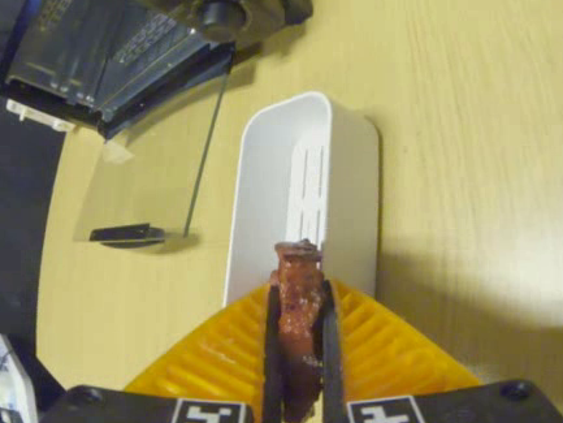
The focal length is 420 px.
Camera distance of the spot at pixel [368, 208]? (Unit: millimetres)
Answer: approx. 204 millimetres
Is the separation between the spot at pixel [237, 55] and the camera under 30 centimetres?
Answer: no
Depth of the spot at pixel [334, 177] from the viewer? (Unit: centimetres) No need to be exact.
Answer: approx. 18 centimetres
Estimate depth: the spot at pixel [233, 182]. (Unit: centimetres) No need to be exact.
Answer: approx. 32 centimetres
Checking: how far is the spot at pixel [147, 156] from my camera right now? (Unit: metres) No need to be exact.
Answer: approx. 0.45 metres
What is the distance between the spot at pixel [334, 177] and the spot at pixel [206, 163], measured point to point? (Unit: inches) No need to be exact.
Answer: approx. 8 inches
